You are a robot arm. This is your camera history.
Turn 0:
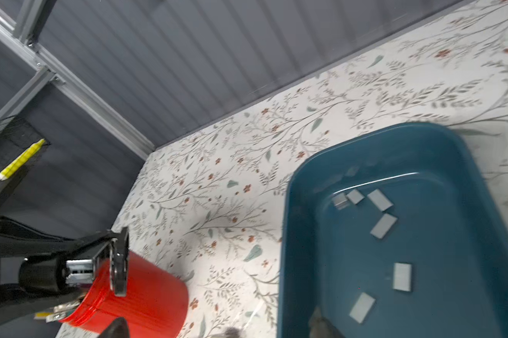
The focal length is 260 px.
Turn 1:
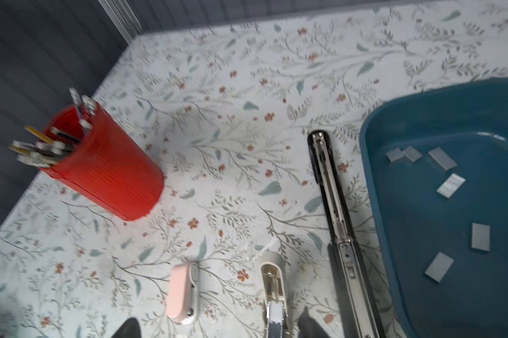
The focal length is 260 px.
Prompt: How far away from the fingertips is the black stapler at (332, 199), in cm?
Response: roughly 24 centimeters

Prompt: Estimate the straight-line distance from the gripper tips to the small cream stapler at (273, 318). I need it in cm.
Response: roughly 20 centimeters

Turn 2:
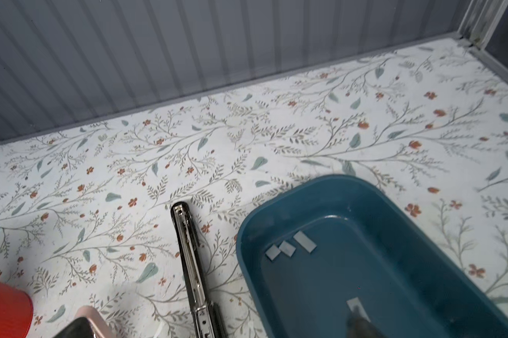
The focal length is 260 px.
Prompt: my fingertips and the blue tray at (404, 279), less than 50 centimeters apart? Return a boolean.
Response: true

